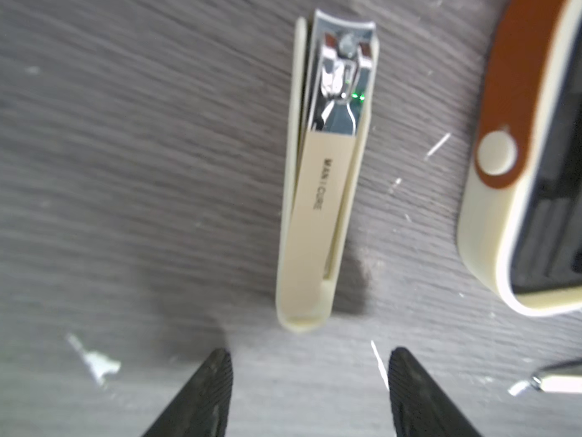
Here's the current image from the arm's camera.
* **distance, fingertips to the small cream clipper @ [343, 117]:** 8 cm
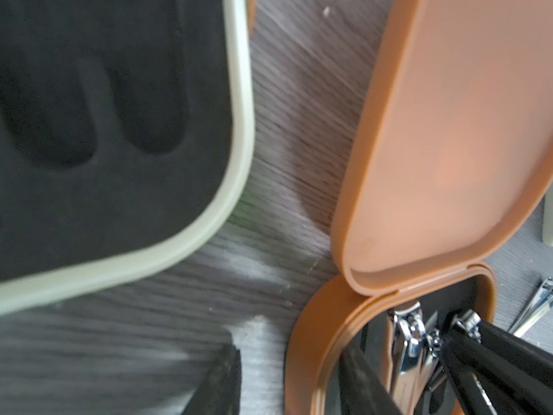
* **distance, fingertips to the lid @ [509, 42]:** 11 cm
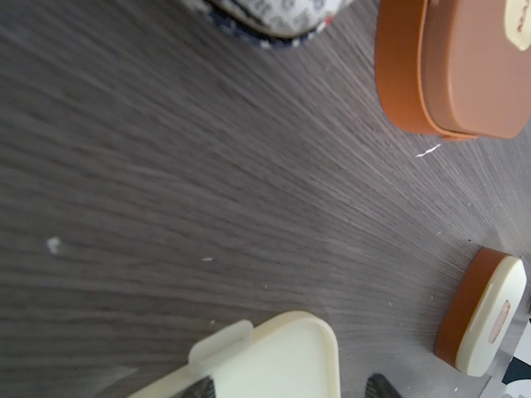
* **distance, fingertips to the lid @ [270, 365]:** 2 cm
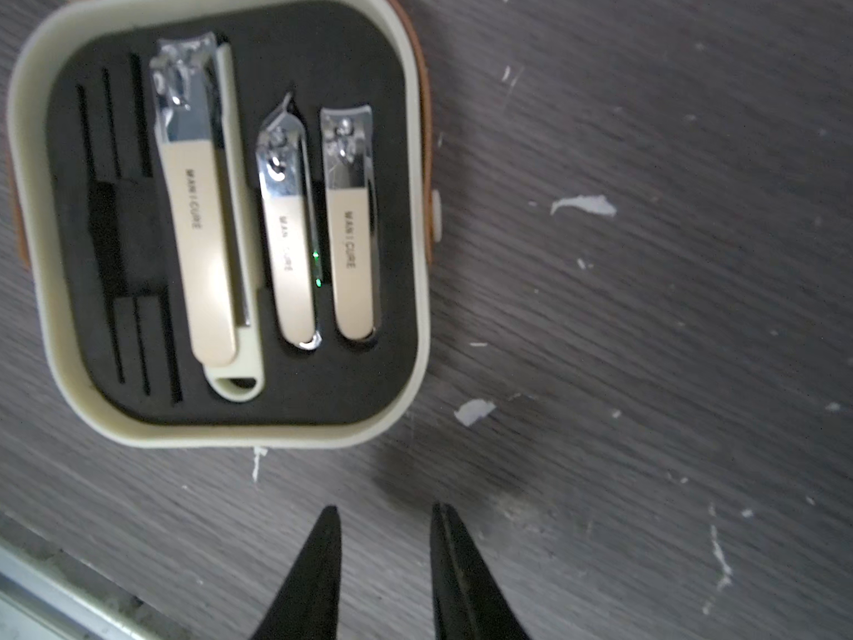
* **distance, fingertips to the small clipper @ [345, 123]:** 9 cm
